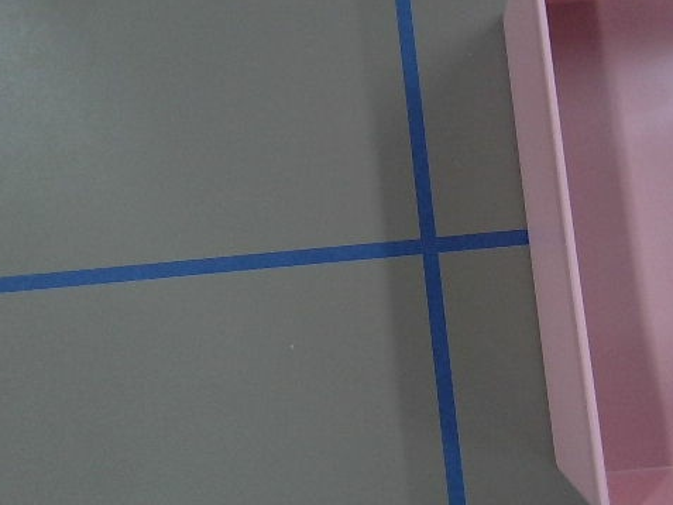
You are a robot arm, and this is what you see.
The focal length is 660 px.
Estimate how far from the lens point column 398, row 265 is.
about 42cm
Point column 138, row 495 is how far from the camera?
about 40cm
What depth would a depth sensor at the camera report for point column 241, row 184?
about 43cm
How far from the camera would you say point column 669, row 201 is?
about 41cm
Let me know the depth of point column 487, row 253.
about 42cm
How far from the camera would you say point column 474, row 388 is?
about 40cm
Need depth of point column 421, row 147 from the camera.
about 43cm
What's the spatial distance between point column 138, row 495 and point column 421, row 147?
about 28cm
